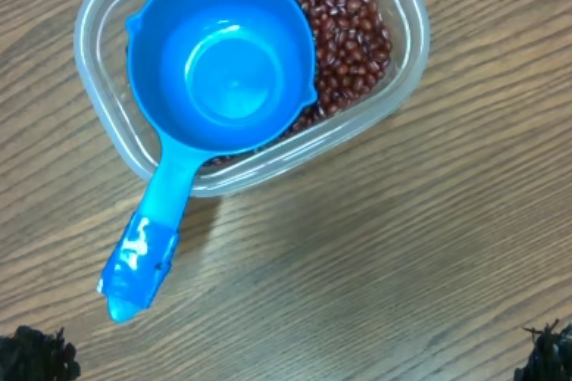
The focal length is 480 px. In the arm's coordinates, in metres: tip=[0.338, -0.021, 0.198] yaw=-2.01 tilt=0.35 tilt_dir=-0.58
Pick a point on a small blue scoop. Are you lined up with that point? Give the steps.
Small blue scoop: pixel (222, 53)
Where the gripper would land: (283, 215)
Offset right in the picture ≈ -0.033 m
Offset up in the picture ≈ 0.095 m
Picture right, in the arm's axes = (cos(yaw), sin(yaw)) = (cos(-2.01), sin(-2.01)) = (-0.425, -0.905)
Picture up, in the arm's axes = (-sin(yaw), cos(yaw)) = (0.905, -0.425)
Move = offset right × picture right + offset up × picture up = -0.033 × (-0.425, -0.905) + 0.095 × (0.905, -0.425) = (0.100, -0.011) m
New position = tip + move = (0.338, -0.021) + (0.100, -0.011) = (0.438, -0.032) m
Length of the move = √(0.100² + (-0.011)²) = 0.101 m
Lined up (within 0.02 m)? 0.101 ≥ 0.02, so no
